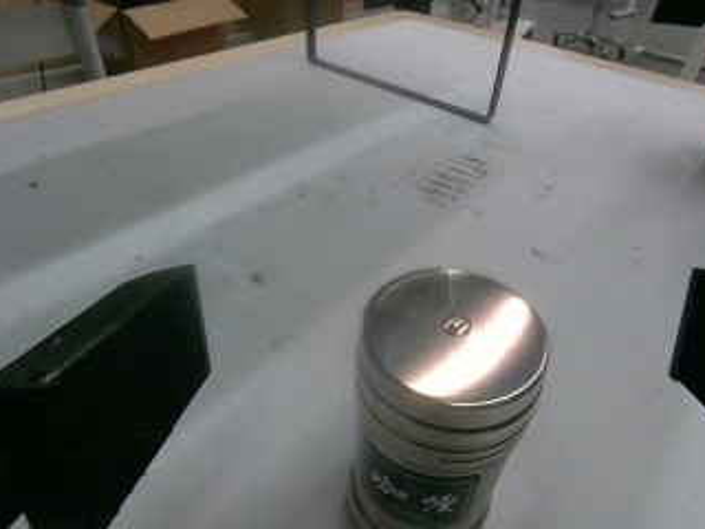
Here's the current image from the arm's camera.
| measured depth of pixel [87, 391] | 6.4 cm |
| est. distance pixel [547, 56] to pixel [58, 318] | 54.5 cm |
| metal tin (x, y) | [452, 402] |
